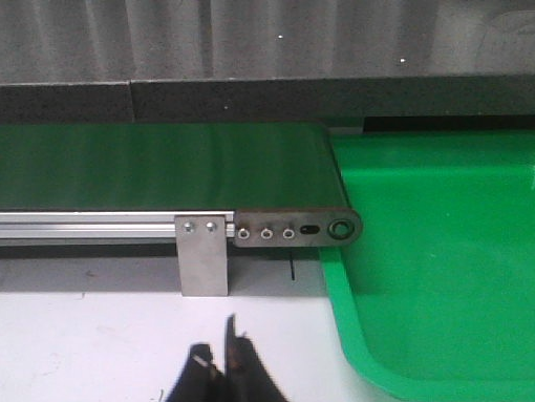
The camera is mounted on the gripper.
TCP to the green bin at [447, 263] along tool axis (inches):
10
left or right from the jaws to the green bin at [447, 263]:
right
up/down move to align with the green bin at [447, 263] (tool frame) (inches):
3 down
